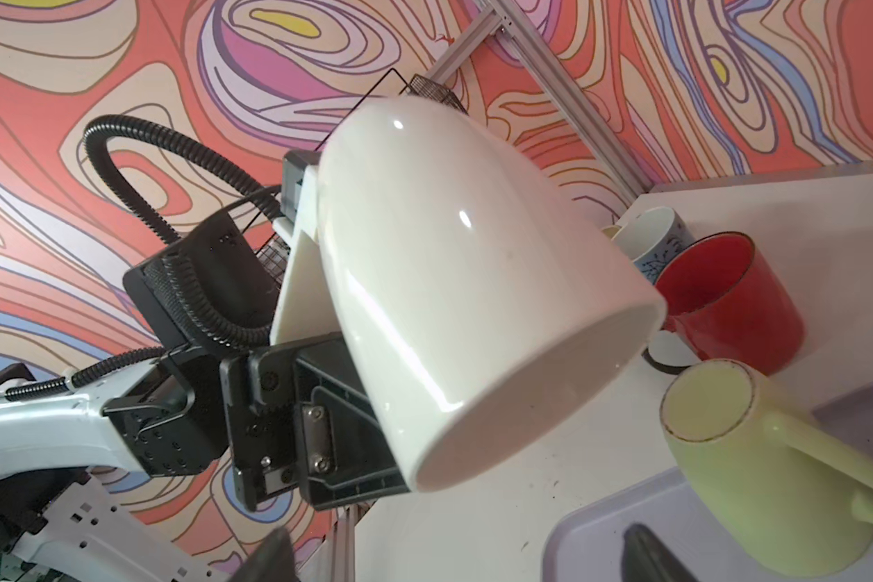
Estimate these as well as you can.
If objects in the photo were listed from top to bottom, which of the blue mug located at 654,238 or the yellow-green mug located at 798,496 would come later?
the yellow-green mug
A gripper starting at the camera moves straight at a fixed speed. Which of the yellow-green mug located at 798,496 or the blue mug located at 654,238 takes less time to reach?
the yellow-green mug
Would panning the wrist camera slightly left bring the blue mug located at 654,238 nearer the image centre?
no
Would the yellow-green mug located at 798,496 sit on the left once the photo is rotated through 180 degrees?
yes
If you pan a magnifier downward starting at the photo's top edge, which of the yellow-green mug located at 798,496 or the red mug located at 733,313 does it pass over first?
the red mug
